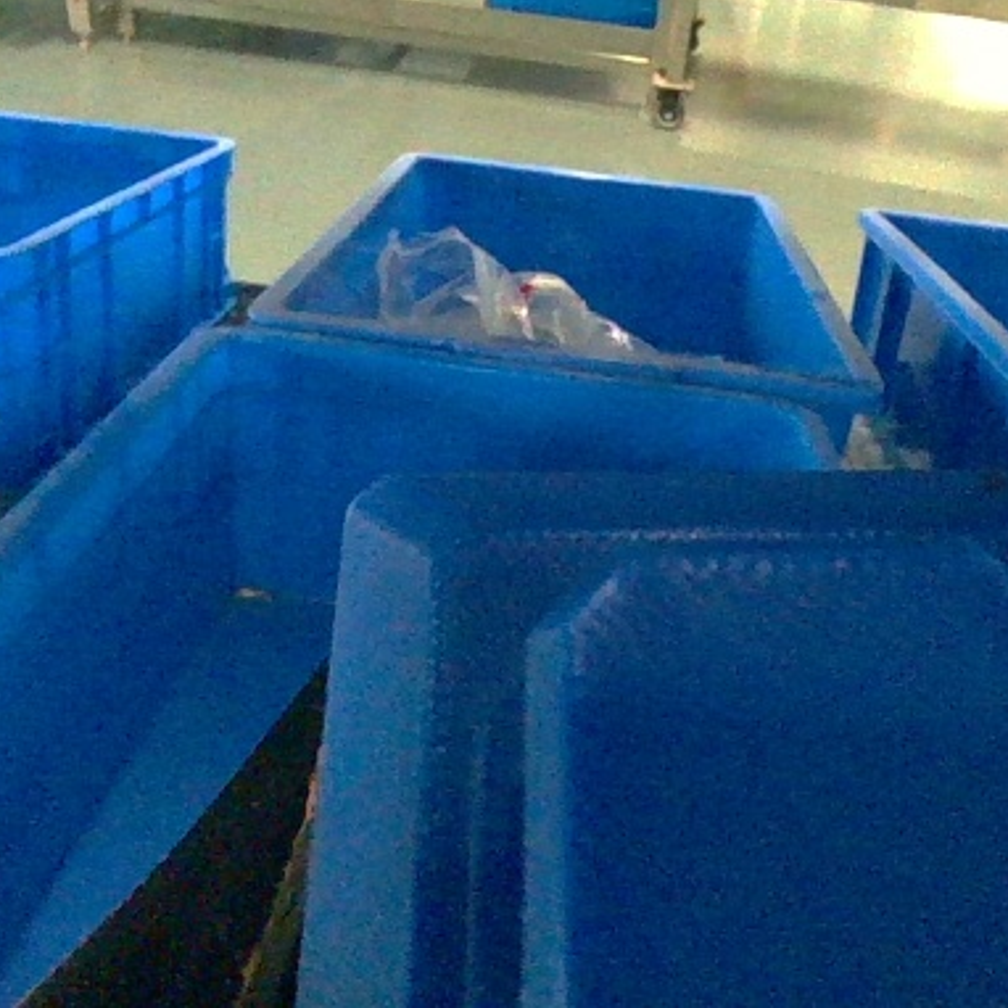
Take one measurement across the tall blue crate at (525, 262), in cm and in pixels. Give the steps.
Physical span ≈ 36.4 cm
Opposite edges: (333, 224), (848, 327)
Apparent span = √((848 − 333)² + (327 − 224)²) = 525 px
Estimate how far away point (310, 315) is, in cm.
58.0
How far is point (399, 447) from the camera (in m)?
0.569
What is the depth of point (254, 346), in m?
0.547
